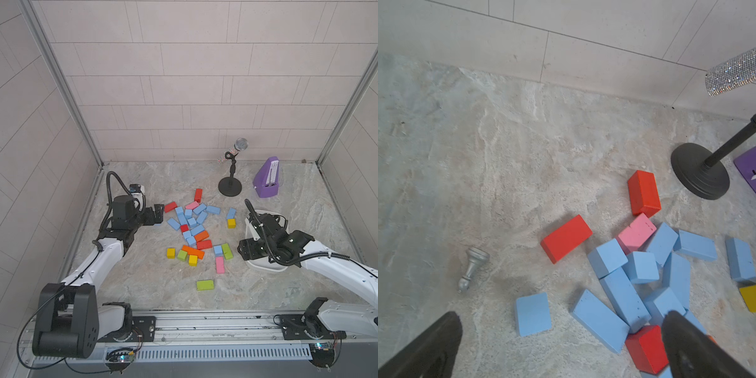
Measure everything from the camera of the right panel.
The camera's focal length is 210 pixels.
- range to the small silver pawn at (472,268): 8 in
